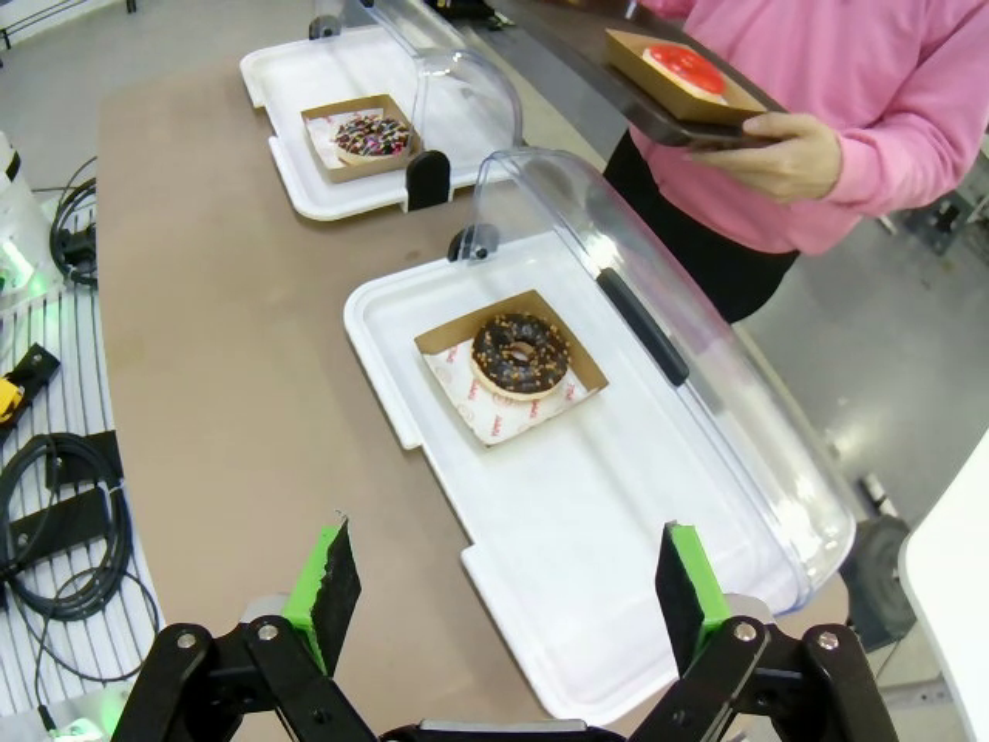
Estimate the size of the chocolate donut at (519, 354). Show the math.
True size ≈ 9.1 cm
Edge pixels: (472, 357), (567, 357)
Size in pixels = 567 - 472 = 95 px
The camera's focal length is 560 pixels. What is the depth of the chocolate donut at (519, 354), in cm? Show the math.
Depth = focal length * true size / size in pixels = 560 * 9.1 / 95 = 53.6 cm
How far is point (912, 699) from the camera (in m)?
0.601
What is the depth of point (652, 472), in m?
0.516
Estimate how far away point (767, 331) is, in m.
1.950
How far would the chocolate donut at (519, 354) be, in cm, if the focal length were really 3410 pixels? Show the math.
Depth = focal length * true size / size in pixels = 3410 * 9.1 / 95 = 326.6 cm
